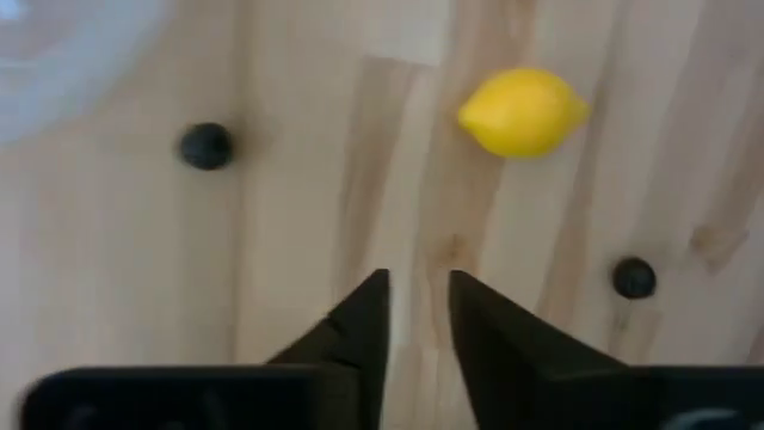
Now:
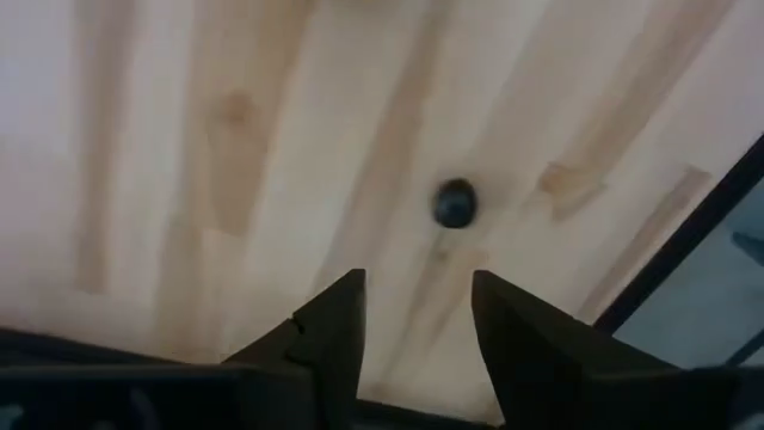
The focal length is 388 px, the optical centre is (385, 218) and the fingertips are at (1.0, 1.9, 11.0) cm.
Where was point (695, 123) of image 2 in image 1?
out of view
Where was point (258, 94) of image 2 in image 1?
[466, 232]
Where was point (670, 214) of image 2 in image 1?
out of view
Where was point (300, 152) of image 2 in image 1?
[499, 267]
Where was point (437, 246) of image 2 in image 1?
[618, 316]
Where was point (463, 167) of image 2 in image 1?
[629, 245]
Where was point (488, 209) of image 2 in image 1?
[655, 275]
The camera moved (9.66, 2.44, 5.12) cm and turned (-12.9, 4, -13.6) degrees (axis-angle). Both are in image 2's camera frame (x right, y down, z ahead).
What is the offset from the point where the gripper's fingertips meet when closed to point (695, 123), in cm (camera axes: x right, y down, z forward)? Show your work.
Match in image 1: out of view, so can't triangulate
Depth ≈ 21.5 cm
Right of the camera ≈ 17.4 cm
Down from the camera ≈ -5.4 cm
From the fingertips = (right, down, depth) - fingertips = (17.4, -5.4, 21.5) - (1.0, 1.9, 11.0) = (16.4, -7.3, 10.5) cm
If I closed now, would that point be between the fingertips? no
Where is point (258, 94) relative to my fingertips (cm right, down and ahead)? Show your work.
Match in image 1: (466, 232)
Lens distortion: small
Corrected for the turn = (466, 232) rotated by (12.9, -4, 13.6) degrees = (444, 161)
Parallax in x = 444 - 258 = 186 px
Pixels from centre = 444 - 385 = 59 px
Depth = (focal length × move right - pixels from centre × move ahead) / parallax = (388 × 9.66 - 59 × 5.12) / 186 = (3748.08 - 302.08) / 186 = 3446 / 186 = 18.5 cm
Right of the camera = (x - centre x) × depth / focal length = (258 - 385) × 18.5 / 388 = -6.1 cm
Down from the camera = (y - centre y) × depth / focal length = (94 - 218) × 18.5 / 388 = -5.9 cm
From the fingertips = (right, down, depth) - fingertips = (-6.1, -5.9, 18.5) - (1.0, 1.9, 11.0) = (-7.1, -7.8, 7.5) cm
If I closed now, would that point be between the fingertips? no
